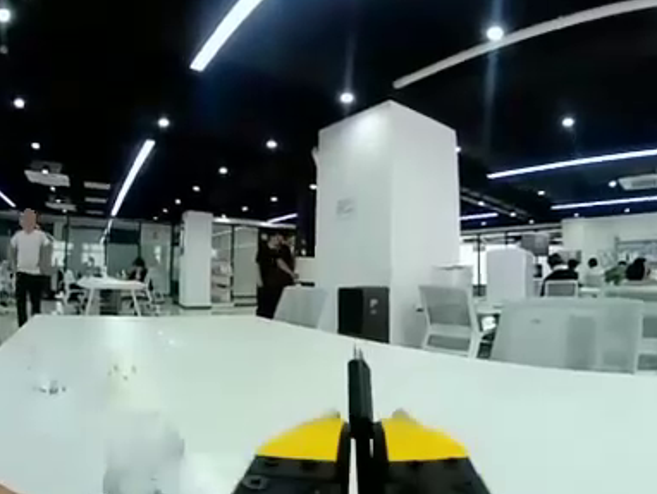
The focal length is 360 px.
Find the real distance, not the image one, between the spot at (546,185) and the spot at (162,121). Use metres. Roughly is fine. 5.6
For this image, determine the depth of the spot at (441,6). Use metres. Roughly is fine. 2.1
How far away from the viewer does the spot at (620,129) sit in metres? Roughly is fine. 3.2
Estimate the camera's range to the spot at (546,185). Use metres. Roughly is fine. 4.9
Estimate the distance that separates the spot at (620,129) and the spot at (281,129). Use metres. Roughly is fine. 4.3
